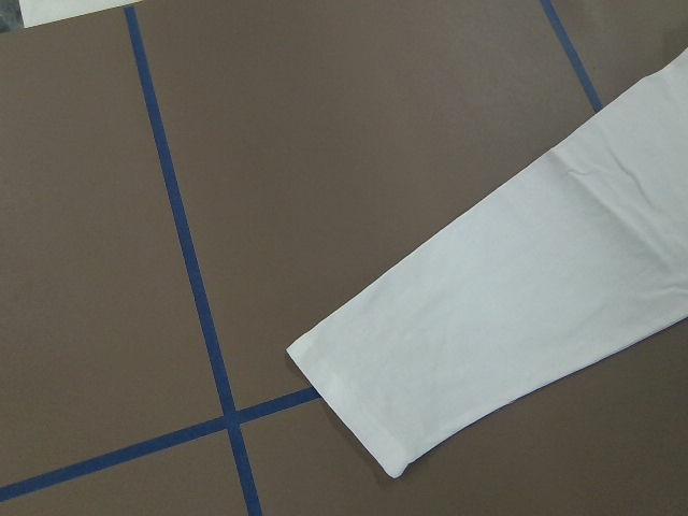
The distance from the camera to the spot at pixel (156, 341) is 39.9 centimeters.
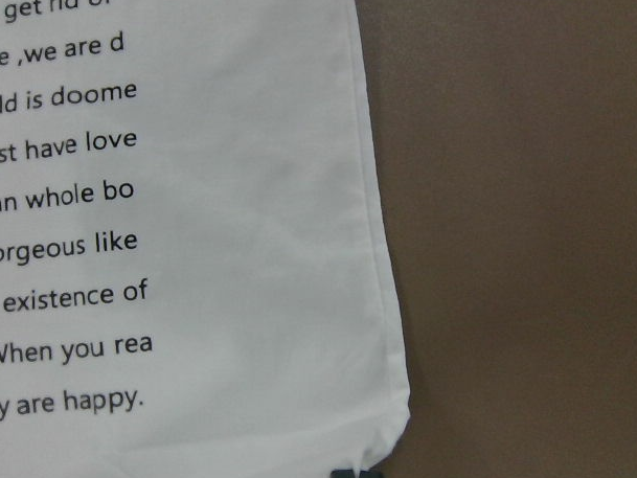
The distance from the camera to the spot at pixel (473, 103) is 20.4 centimeters.
